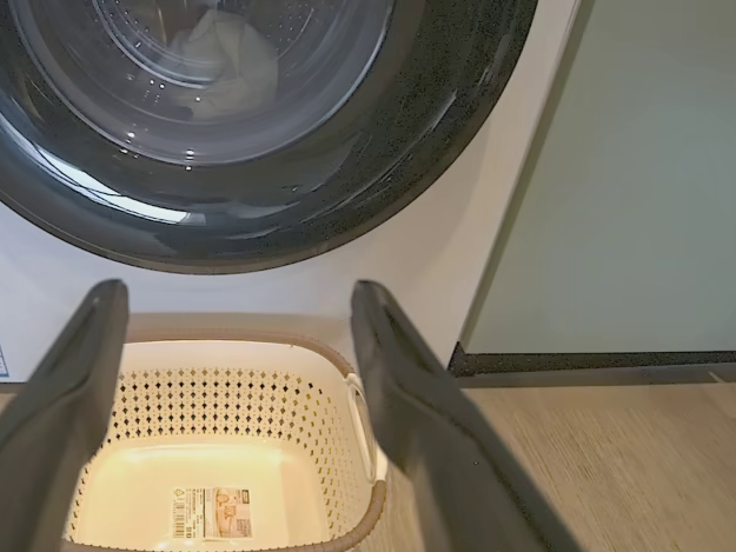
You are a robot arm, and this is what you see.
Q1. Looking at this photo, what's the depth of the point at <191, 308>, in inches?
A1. 24.4

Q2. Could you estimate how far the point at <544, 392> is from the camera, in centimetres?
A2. 84.2

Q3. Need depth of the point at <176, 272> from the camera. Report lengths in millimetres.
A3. 528

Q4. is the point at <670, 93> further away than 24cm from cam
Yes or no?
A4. yes

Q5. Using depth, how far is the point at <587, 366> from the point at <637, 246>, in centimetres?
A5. 20.5

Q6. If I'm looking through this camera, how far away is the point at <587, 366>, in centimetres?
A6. 81.9

